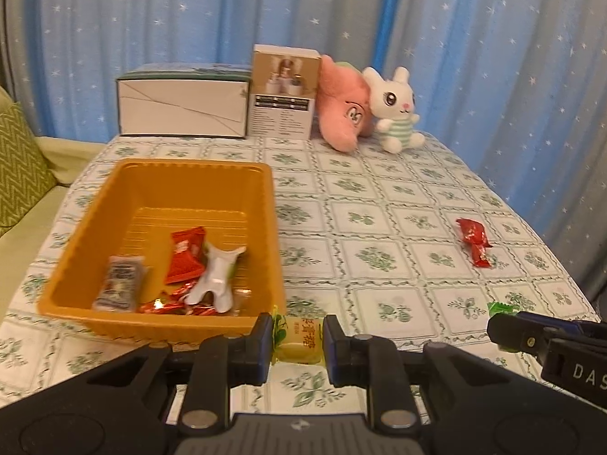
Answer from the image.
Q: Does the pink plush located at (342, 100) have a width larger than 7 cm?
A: Yes.
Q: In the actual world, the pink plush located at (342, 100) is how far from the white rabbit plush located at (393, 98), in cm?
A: 10.7 cm.
